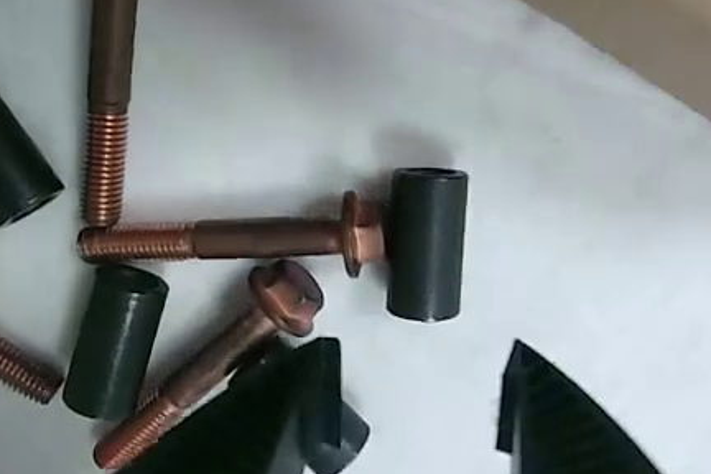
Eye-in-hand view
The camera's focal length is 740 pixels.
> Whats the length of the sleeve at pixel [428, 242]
Approximately 3.5 cm.
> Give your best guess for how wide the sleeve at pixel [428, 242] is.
Approximately 1.8 cm.
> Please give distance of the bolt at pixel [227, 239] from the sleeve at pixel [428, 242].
Approximately 4.7 cm.
